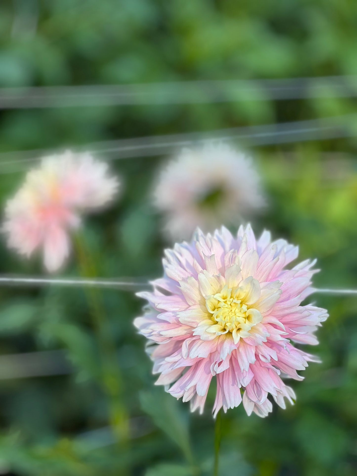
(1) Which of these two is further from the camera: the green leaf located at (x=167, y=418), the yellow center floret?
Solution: I'd go with the green leaf.
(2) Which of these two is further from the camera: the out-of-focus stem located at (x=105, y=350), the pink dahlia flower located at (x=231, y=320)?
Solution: I'd go with the out-of-focus stem.
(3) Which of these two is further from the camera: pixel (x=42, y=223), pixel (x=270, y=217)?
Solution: I'd go with pixel (x=270, y=217).
